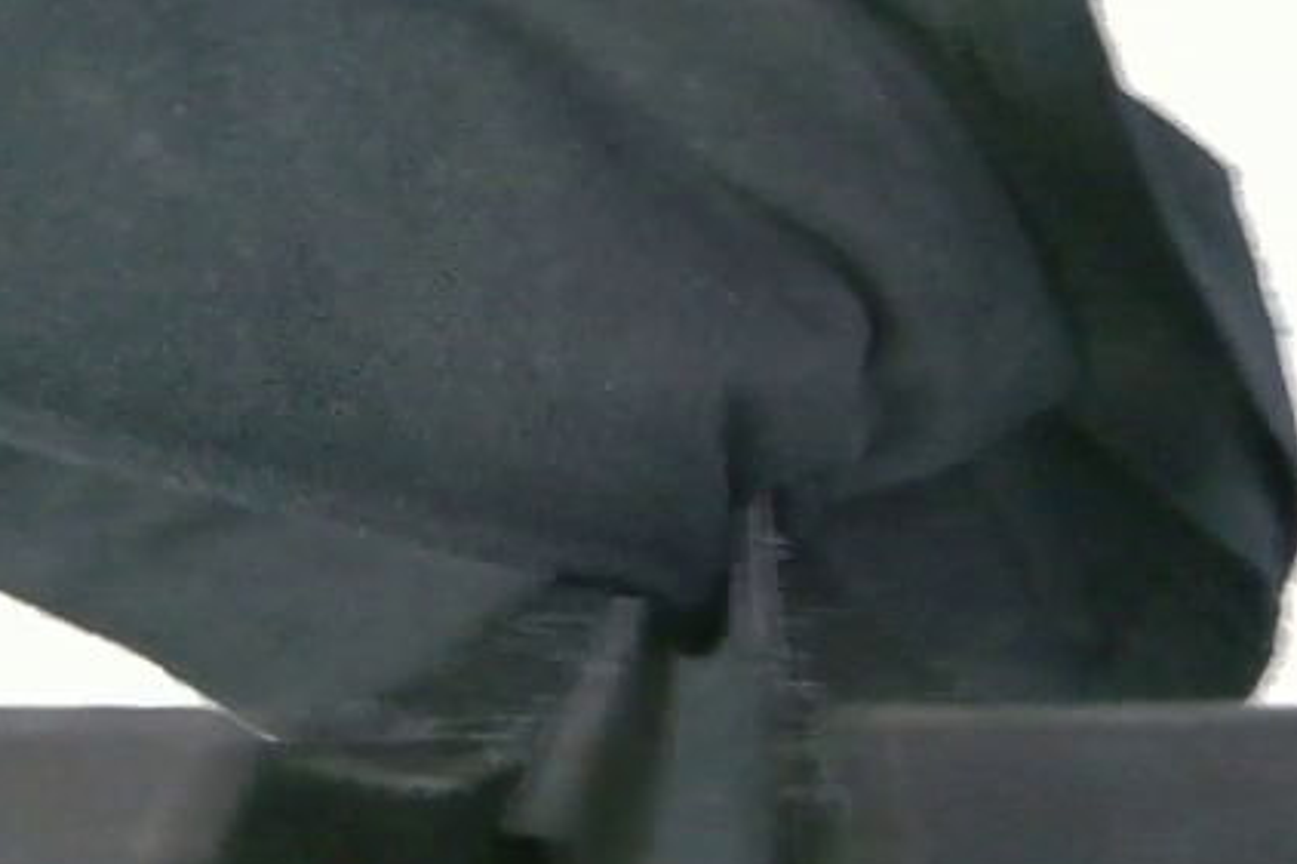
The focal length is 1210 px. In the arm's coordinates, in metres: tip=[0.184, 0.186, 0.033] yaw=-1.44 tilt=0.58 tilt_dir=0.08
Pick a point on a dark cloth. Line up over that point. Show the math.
Dark cloth: at (398, 118)
Spot straight below the gripper: (710, 510)
Offset right in the image ≈ -0.032 m
Offset up in the image ≈ 0.049 m
Image right, in the arm's axes = (cos(yaw), sin(yaw)) = (cos(-1.44), sin(-1.44)) = (0.130, -0.991)
Image up, in the arm's axes = (-sin(yaw), cos(yaw)) = (0.991, 0.130)
Move = offset right × image right + offset up × image up = -0.032 × (0.130, -0.991) + 0.049 × (0.991, 0.130) = (0.044, 0.038) m
New position = tip + move = (0.184, 0.186) + (0.044, 0.038) = (0.228, 0.224) m
Length of the move = √(0.044² + 0.038²) = 0.058 m
Lined up before moving (within 0.02 m)? 0.058 ≥ 0.02, so no
